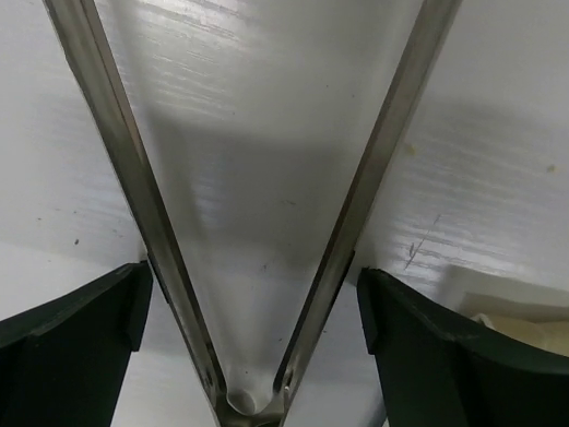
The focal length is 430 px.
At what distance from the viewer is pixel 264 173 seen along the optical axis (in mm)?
134

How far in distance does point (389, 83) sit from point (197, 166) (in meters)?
0.061

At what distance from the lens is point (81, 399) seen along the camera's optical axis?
10.2 cm

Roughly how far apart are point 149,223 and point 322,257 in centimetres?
5.9

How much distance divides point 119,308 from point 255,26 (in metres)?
0.090

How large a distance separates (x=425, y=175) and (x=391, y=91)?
0.093ft

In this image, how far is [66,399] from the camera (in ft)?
0.308

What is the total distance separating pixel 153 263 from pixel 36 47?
2.92 inches

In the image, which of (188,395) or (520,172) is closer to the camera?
(520,172)

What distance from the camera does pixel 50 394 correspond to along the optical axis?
88mm

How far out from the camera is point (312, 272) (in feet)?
0.490

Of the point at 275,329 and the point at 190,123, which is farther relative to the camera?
the point at 275,329

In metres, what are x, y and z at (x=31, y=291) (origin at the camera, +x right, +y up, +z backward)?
(-0.094, -0.029, -0.154)

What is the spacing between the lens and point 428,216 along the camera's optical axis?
140 mm

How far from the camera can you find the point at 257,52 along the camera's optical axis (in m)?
0.119

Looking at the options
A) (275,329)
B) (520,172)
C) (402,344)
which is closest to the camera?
(402,344)

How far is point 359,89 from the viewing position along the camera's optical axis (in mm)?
123

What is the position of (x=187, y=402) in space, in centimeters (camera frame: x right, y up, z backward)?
(-4.2, -8.1, -17.9)

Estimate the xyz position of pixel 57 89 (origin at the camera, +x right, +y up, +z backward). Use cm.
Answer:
(-6.6, 3.6, -12.3)

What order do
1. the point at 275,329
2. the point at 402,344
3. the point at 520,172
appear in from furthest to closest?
the point at 275,329 > the point at 520,172 > the point at 402,344

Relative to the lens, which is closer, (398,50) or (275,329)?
(398,50)

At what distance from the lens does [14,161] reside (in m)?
0.132
